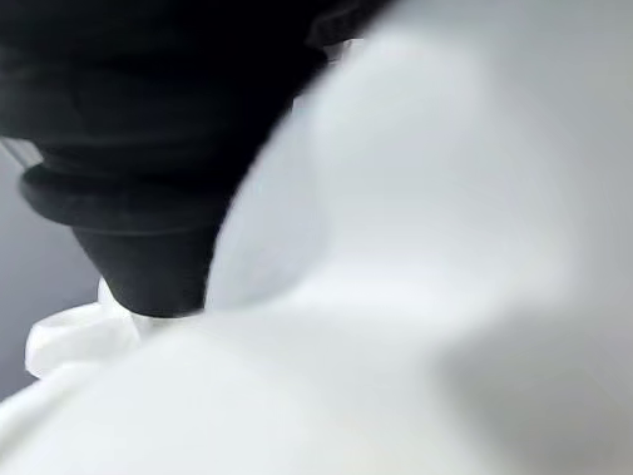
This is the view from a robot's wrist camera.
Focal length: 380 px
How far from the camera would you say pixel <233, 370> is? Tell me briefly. Around 9 cm.
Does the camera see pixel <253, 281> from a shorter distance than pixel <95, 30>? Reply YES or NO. NO.
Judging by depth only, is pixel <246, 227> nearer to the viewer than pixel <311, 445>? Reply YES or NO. NO.
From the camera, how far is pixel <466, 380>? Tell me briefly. Maybe 7 cm.
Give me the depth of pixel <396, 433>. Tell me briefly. Maybe 7 cm.
